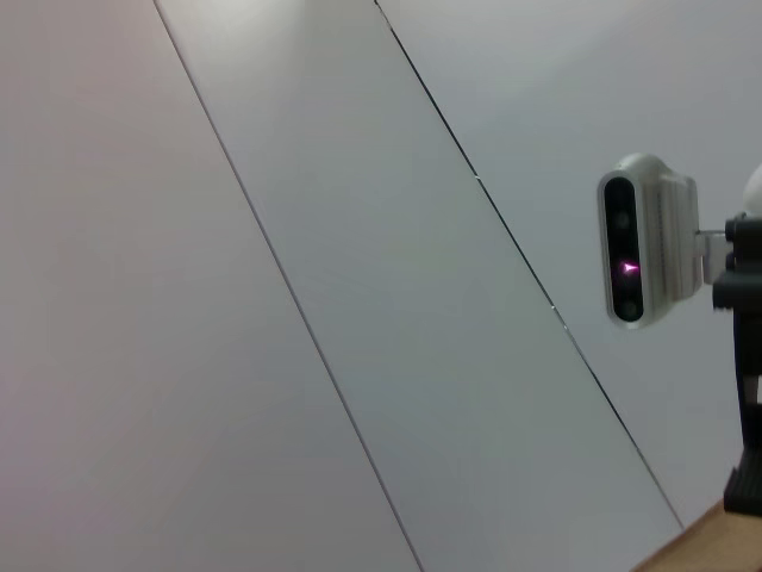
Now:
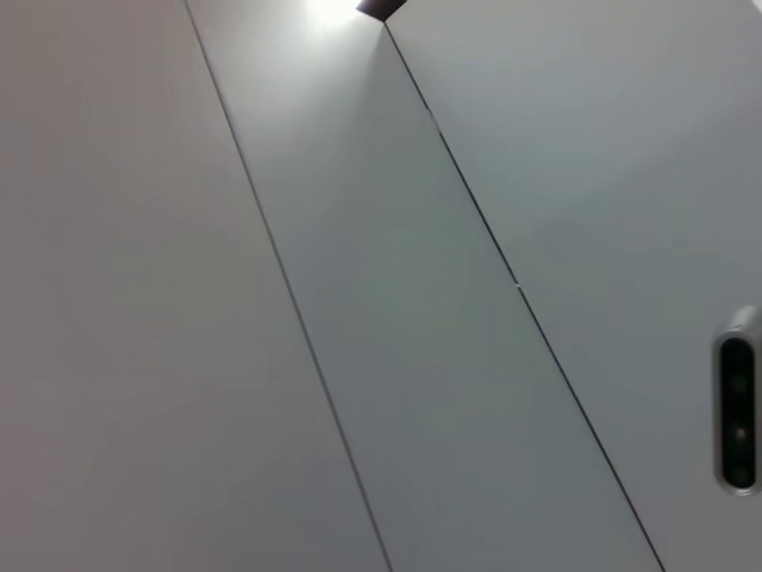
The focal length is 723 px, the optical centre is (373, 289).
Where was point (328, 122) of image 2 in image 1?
[273, 28]
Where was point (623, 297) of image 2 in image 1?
[578, 180]
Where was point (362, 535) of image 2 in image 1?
[338, 420]
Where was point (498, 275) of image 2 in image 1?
[458, 171]
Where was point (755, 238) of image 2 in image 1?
[700, 111]
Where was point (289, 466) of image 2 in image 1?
[264, 364]
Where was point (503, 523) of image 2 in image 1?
[471, 400]
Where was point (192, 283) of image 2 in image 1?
[151, 201]
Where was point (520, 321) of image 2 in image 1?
[482, 213]
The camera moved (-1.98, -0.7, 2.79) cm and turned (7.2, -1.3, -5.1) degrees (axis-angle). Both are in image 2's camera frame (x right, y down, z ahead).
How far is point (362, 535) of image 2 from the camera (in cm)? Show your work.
Same point in image 1: (338, 420)
Lens distortion: small
With the camera's turn undone = (338, 420) rotated by (-7.2, 1.3, 5.1) degrees = (338, 513)
Disparity in x = 338 - 362 = -24 px
Pixels from centre = 338 - 373 = -35 px
Depth = (focal length * move right - pixels from centre * move ahead) / disparity = (723 * (-1.98) - (-35) * 2.79) / (-24) = (-1431.54 - (-97.65)) / (-24) = -1333.89 / (-24) = 55.6 cm
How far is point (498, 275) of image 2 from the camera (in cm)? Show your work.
Same point in image 1: (458, 171)
Lens distortion: small
With the camera's turn undone = (458, 171) rotated by (-7.2, 1.3, 5.1) degrees = (480, 271)
Disparity in x = 480 - 498 = -18 px
Pixels from centre = 480 - 373 = 107 px
Depth = (focal length * move right - pixels from centre * move ahead) / disparity = (723 * (-1.98) - 107 * 2.79) / (-18) = (-1431.54 - 298.53) / (-18) = -1730.07 / (-18) = 96.1 cm
